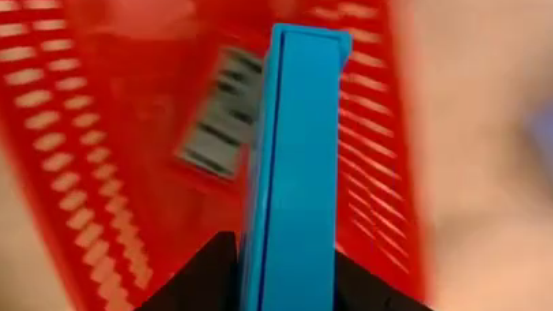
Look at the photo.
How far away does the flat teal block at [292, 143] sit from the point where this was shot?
Around 0.075 metres
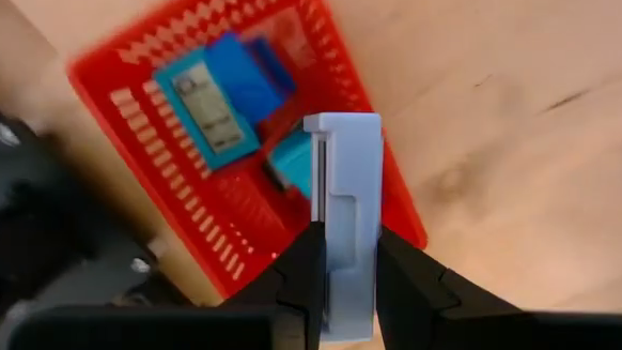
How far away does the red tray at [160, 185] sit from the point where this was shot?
Around 0.171 metres
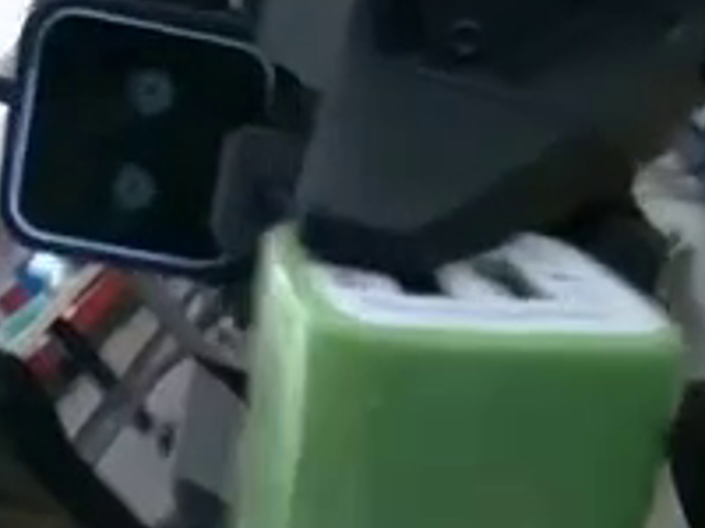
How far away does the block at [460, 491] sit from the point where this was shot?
Around 0.103 metres
